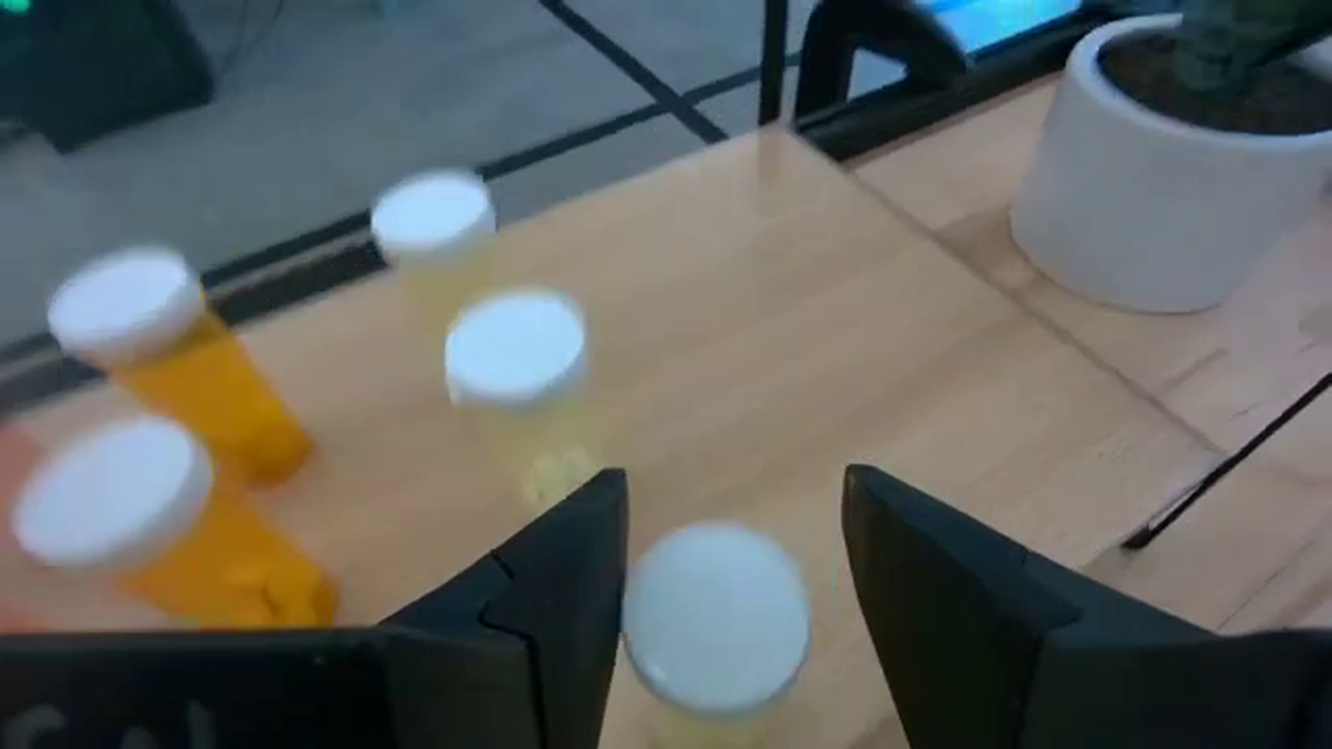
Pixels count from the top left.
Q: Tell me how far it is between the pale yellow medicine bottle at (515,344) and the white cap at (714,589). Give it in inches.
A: About 2.3in apart.
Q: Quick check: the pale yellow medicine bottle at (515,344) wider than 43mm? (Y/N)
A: N
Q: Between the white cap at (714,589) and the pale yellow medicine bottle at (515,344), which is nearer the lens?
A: The white cap is in front.
